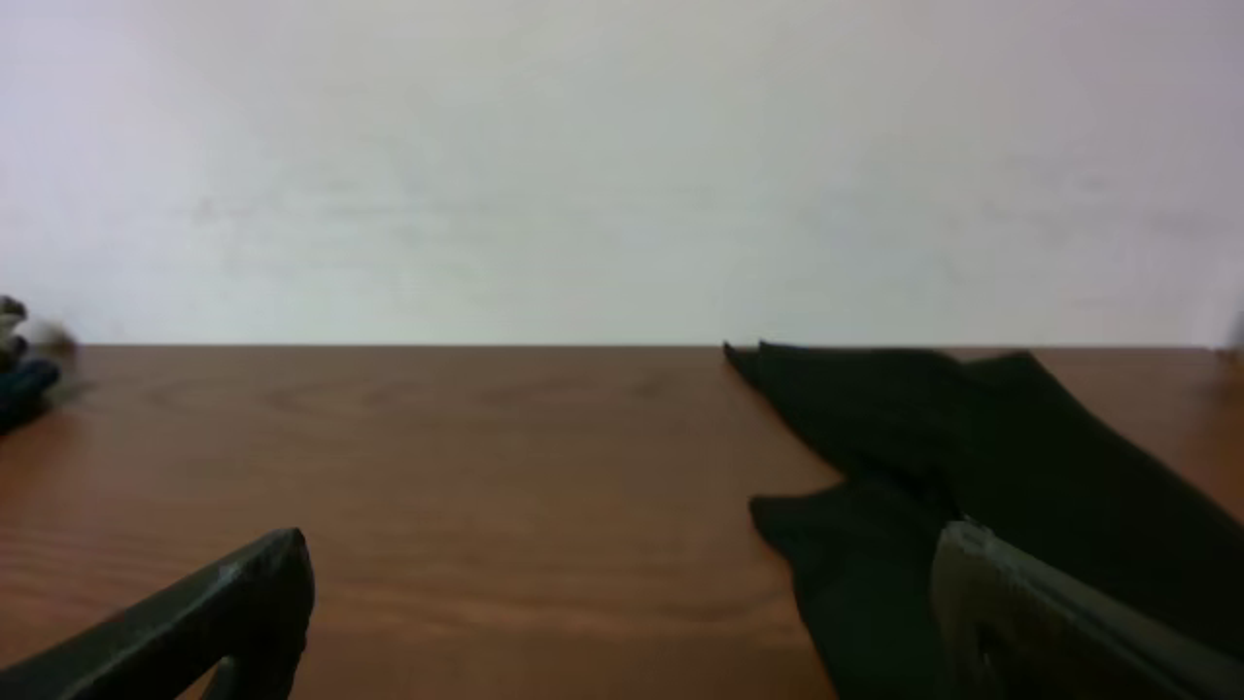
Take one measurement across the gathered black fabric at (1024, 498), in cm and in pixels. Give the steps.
True size ≈ 29.1 cm
Edges: (756, 525), (1184, 482)
Size in the image = √((1184 - 756)² + (525 - 482)²) = 430 px
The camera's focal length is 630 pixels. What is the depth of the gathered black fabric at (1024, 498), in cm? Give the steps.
Distance from the camera = focal length × true size / size in the image = 630 × 29.1 / 430 = 42.6 cm
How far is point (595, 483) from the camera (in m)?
0.441
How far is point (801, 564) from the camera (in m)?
0.366
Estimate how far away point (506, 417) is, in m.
0.523
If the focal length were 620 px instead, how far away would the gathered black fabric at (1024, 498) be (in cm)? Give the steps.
Distance from the camera = focal length × true size / size in the image = 620 × 29.1 / 430 = 42.0 cm
